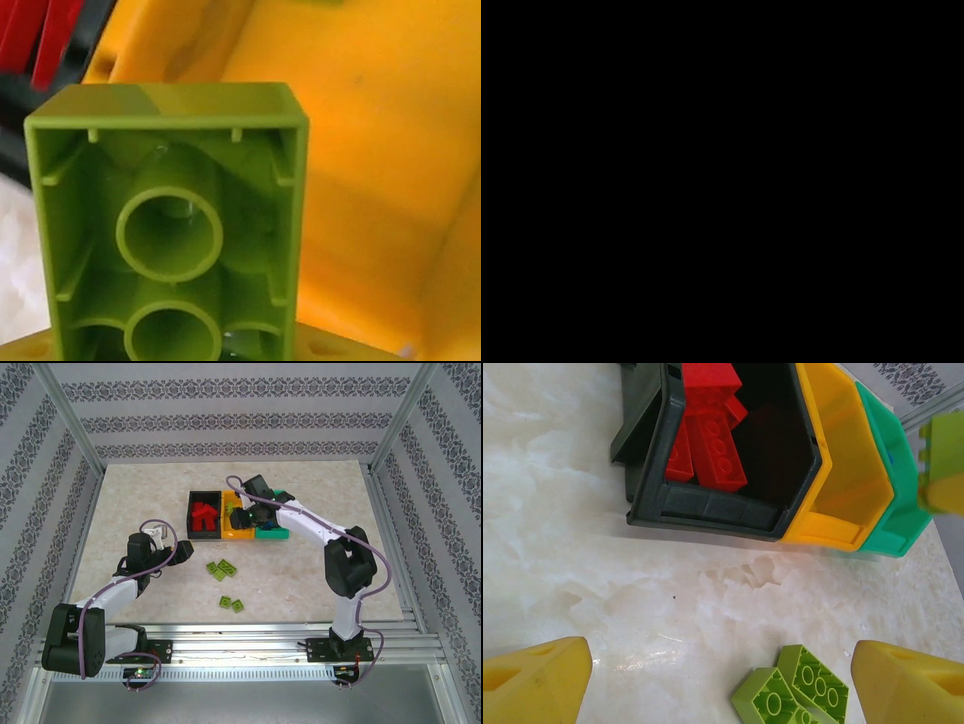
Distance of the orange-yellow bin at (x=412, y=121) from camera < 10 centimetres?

no

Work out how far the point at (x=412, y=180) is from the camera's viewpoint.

19.3 centimetres

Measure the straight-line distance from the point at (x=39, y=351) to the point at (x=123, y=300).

1.7 centimetres

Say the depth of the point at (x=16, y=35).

20.5 centimetres

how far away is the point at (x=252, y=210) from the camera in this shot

7.7 centimetres

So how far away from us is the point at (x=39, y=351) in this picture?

7.7 centimetres

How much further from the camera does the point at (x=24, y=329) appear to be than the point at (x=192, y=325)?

15.2 centimetres

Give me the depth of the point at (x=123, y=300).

7.3 centimetres

